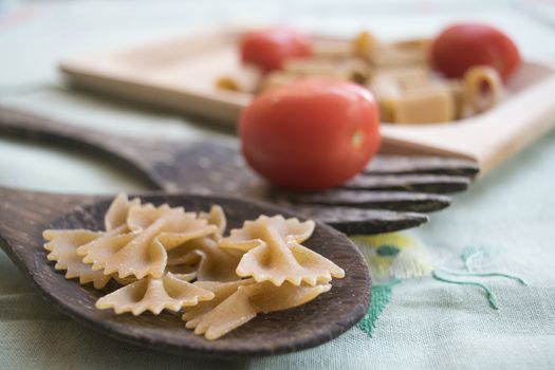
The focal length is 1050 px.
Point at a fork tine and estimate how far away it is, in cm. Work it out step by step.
Pixel: (370, 200)
Opposite edges: (273, 196), (448, 202)
Apparent span = √((448 − 273)² + (202 − 196)²) = 175 px
Actual span ≈ 5.5 cm
Depth = focal length × actual span / apparent span = 1050 × 5.5 / 175 = 33.0 cm
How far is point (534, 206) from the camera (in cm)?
34.8
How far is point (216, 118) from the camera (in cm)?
44.2
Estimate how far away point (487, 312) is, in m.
0.29
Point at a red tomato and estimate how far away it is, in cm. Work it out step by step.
Pixel: (311, 133)
Opposite edges: (241, 143), (378, 124)
Apparent span = √((378 − 241)² + (143 − 124)²) = 138 px
Actual span ≈ 4.5 cm
Depth = focal length × actual span / apparent span = 1050 × 4.5 / 138 = 34.2 cm
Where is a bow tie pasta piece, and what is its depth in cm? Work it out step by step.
Pixel: (253, 306)
Opposite edges: (195, 326), (330, 284)
Apparent span = √((330 − 195)² + (326 − 284)²) = 141 px
Actual span ≈ 3.6 cm
Depth = focal length × actual span / apparent span = 1050 × 3.6 / 141 = 26.8 cm
